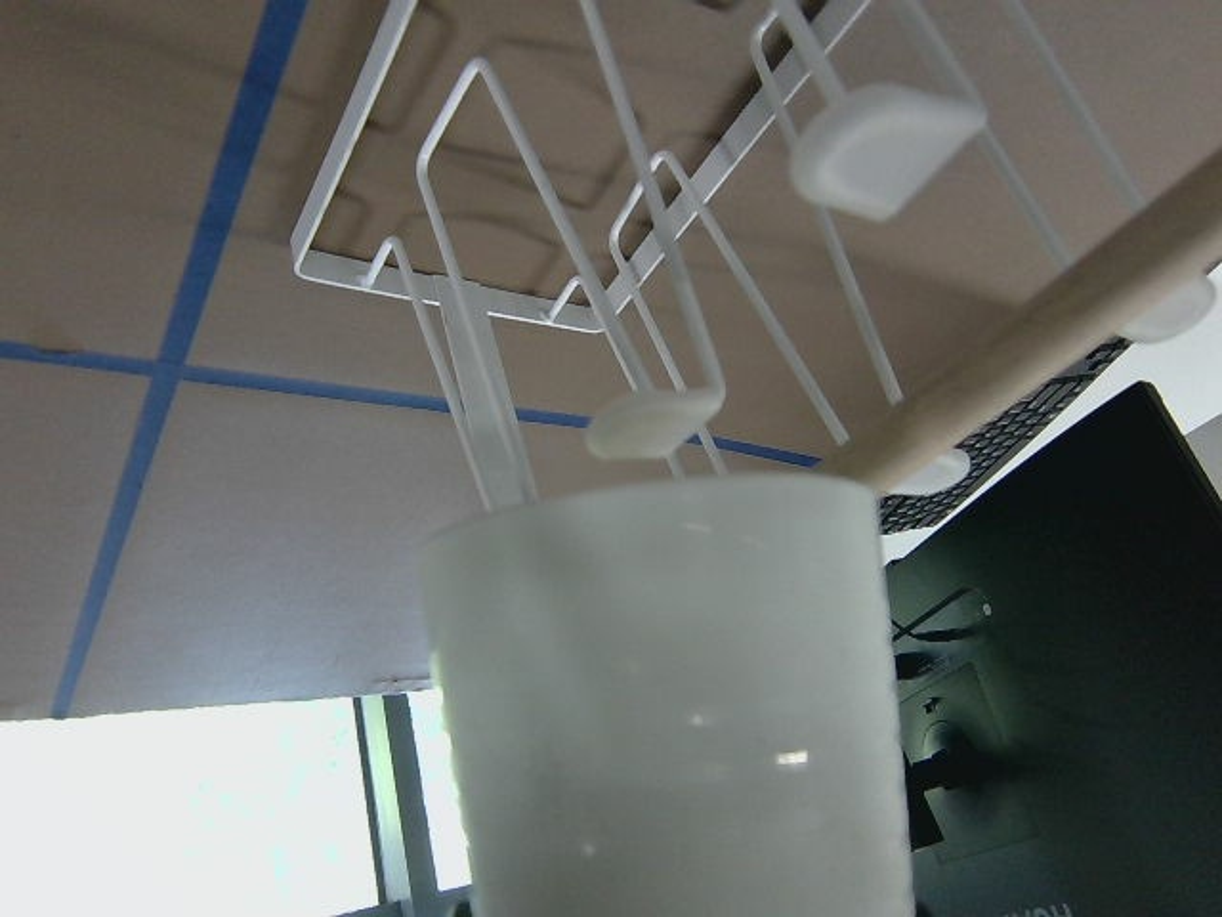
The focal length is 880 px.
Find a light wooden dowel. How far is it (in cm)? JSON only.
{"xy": [1169, 243], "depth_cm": 13.5}
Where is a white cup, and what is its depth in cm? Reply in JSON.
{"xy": [663, 663], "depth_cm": 10.9}
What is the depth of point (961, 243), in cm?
41.9
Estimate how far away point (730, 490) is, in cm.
11.2
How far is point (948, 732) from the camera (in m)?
0.664
